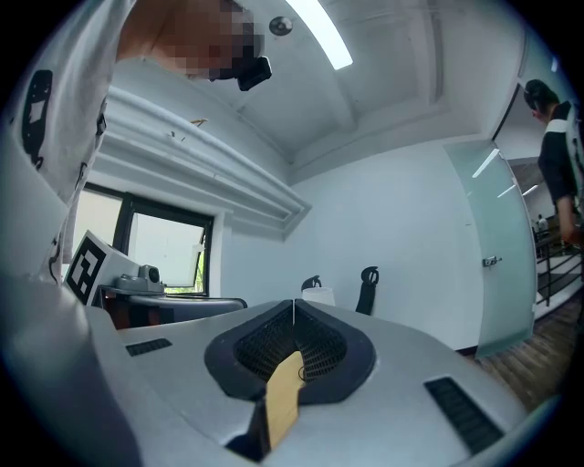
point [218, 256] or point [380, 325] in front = point [380, 325]
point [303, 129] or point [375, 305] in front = point [375, 305]
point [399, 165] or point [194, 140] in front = point [194, 140]
